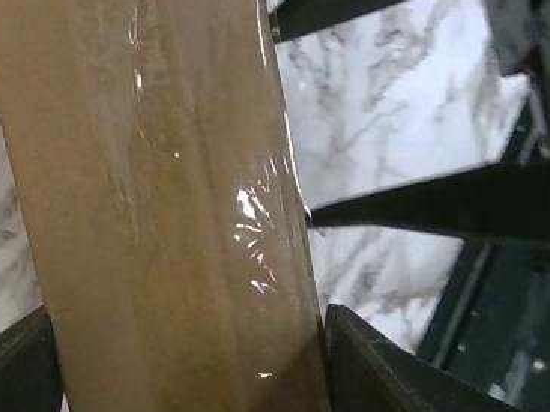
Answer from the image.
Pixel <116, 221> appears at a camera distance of 12 cm.
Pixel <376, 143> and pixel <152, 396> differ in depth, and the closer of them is pixel <152, 396>.
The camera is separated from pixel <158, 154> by 13 cm.
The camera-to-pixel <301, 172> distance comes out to 36 cm.
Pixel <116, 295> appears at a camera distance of 13 cm.
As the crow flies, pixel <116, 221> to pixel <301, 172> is 24 cm.
